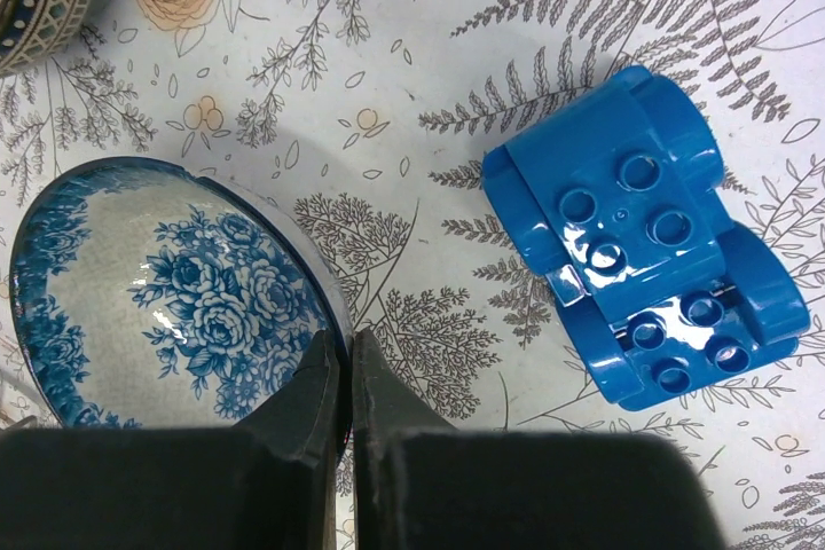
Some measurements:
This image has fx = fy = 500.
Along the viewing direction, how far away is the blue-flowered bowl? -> 18.2 cm.
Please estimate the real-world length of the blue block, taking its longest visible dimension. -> 9.4 cm.
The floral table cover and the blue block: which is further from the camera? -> The floral table cover.
